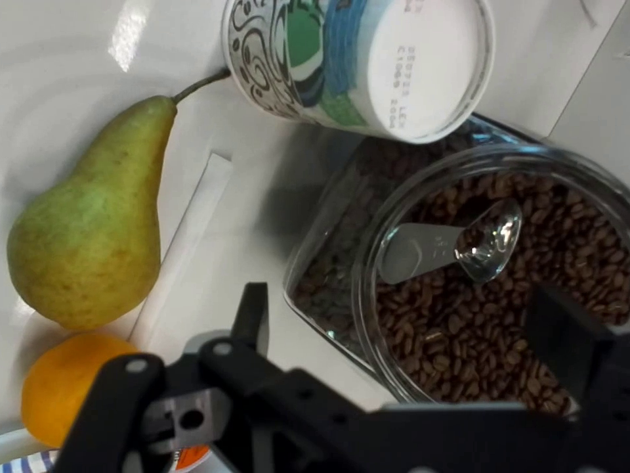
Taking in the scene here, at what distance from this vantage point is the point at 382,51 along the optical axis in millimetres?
169

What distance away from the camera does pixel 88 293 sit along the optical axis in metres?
0.204

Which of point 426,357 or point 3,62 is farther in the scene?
point 426,357

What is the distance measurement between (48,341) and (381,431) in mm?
247

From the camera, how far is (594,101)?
14.94 inches

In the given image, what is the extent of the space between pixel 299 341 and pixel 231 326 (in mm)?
62

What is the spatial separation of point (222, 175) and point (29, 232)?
0.105 meters

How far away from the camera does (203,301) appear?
1.003ft

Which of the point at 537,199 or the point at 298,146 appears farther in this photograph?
the point at 298,146

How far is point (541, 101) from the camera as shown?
14.87 inches

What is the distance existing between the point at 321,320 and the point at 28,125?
0.539 feet

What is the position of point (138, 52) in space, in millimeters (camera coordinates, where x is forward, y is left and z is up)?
(230, 84, 87)

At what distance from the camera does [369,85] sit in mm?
171

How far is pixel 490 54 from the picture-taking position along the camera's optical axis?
0.190 m

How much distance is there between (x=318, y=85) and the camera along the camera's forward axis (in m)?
0.192

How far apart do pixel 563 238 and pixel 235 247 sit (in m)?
0.192

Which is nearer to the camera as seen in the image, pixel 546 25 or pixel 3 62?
pixel 3 62

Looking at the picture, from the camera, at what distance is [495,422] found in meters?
0.092

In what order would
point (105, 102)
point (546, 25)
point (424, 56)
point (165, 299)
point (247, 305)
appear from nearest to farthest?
1. point (247, 305)
2. point (424, 56)
3. point (105, 102)
4. point (165, 299)
5. point (546, 25)

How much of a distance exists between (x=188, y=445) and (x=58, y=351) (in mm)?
164

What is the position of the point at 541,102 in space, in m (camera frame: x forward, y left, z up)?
(0.378, -0.176, 0.104)

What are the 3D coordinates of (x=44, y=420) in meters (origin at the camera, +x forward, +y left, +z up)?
(0.232, 0.131, -0.089)

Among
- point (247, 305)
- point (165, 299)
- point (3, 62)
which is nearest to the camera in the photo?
point (247, 305)
